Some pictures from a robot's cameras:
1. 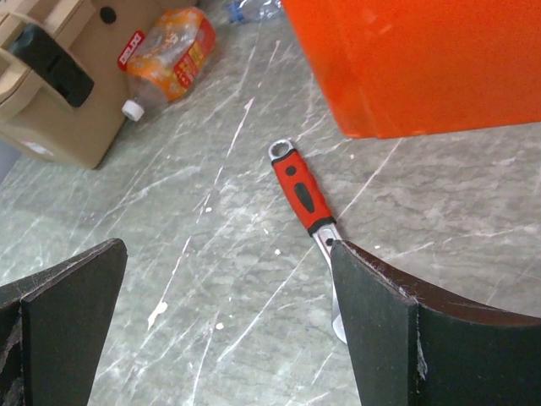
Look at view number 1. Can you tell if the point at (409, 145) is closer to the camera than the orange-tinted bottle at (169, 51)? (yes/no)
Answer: yes
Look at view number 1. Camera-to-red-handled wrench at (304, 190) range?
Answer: Roughly 38.8 centimeters.
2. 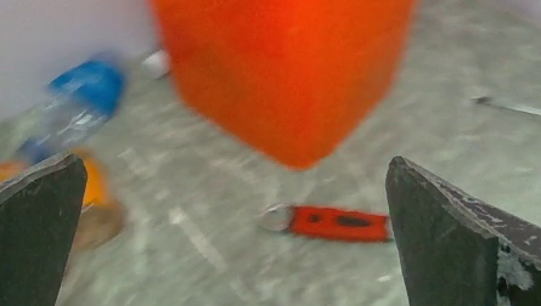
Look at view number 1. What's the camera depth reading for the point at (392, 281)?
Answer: It's about 10.0 centimeters away.
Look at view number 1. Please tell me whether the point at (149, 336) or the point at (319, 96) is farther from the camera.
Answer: The point at (319, 96) is deeper.
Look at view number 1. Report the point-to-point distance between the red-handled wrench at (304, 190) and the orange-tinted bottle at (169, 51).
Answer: Around 32.4 centimeters, point to point.
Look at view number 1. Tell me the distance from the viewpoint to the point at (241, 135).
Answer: Roughly 48.6 centimeters from the viewpoint.
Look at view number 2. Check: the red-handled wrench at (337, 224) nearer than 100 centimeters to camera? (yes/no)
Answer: yes
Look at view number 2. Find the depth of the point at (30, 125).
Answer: The depth is 68.8 centimeters.
